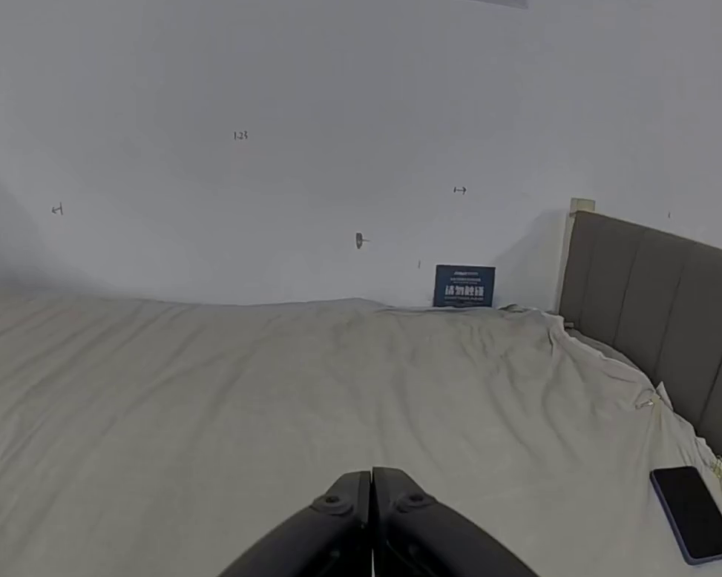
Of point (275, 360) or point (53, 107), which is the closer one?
point (275, 360)

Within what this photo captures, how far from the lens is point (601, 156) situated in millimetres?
1089

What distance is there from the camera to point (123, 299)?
3.672 ft

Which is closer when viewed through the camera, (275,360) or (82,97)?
(275,360)

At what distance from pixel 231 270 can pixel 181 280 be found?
0.536 feet

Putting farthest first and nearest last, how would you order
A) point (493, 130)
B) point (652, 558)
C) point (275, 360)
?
point (493, 130)
point (275, 360)
point (652, 558)

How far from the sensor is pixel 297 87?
1.05m

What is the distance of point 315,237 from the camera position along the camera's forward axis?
116.0cm

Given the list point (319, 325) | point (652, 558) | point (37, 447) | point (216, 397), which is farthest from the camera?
point (319, 325)

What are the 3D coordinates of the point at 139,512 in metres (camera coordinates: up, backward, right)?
(-0.258, -0.403, -0.260)

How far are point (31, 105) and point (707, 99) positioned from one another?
7.395 feet

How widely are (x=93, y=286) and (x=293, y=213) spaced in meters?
0.71

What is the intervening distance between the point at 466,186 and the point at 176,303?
2.864ft

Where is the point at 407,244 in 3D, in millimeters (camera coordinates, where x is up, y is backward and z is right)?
(124, -1168, 128)

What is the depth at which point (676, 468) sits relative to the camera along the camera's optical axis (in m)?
0.44

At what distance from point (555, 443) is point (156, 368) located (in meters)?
0.70

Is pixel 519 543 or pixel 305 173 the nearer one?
pixel 519 543

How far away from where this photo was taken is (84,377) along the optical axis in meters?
0.66

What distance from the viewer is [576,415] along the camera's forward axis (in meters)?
0.60

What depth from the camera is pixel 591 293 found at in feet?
3.00

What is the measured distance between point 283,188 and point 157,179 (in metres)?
0.38

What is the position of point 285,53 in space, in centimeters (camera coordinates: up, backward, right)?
(63.3, -101.8, -21.0)

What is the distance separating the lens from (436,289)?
3.947 ft
